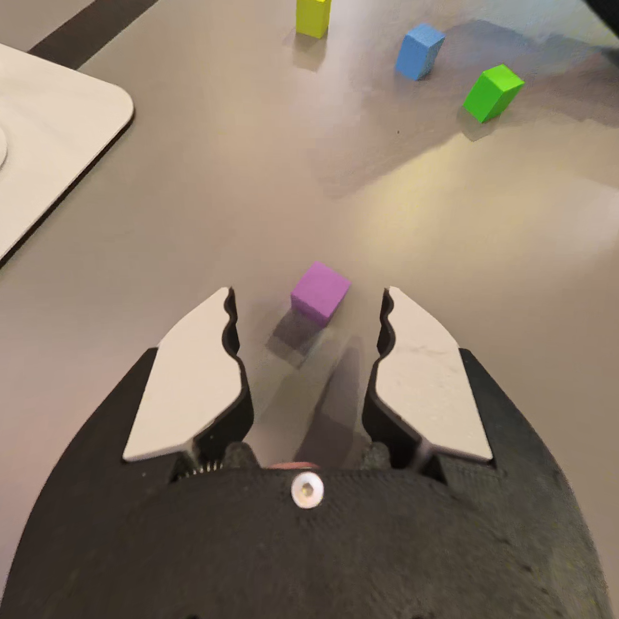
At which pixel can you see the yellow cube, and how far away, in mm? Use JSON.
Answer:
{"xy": [313, 16], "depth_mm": 237}

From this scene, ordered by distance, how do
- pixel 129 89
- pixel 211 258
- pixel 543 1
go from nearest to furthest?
pixel 211 258 < pixel 129 89 < pixel 543 1

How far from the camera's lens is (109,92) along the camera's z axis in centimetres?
20.5

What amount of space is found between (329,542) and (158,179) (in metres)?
0.226

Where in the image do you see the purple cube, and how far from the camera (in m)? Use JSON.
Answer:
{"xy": [319, 294], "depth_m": 0.140}

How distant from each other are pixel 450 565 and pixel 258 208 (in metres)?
0.193

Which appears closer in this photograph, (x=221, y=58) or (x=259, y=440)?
(x=259, y=440)

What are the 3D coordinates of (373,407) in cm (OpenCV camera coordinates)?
(1.7, 2.6, 7.0)

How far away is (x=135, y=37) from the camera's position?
23.3 cm

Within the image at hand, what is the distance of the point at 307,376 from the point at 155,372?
8.9cm

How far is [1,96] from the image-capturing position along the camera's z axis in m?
0.195

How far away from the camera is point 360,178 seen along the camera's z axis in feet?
0.658

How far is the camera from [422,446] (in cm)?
6.0

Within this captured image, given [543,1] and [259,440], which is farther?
[543,1]

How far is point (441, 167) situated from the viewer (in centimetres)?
20.9

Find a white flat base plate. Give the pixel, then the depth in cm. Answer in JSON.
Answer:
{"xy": [50, 134], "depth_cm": 18.8}

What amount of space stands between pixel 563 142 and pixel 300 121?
23.0 centimetres

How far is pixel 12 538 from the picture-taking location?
11.9 centimetres

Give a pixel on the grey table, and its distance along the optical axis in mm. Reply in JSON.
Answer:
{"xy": [234, 167], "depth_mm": 196}

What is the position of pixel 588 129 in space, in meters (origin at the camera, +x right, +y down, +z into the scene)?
(0.252, -0.163, 0.235)

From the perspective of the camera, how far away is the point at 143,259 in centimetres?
16.7
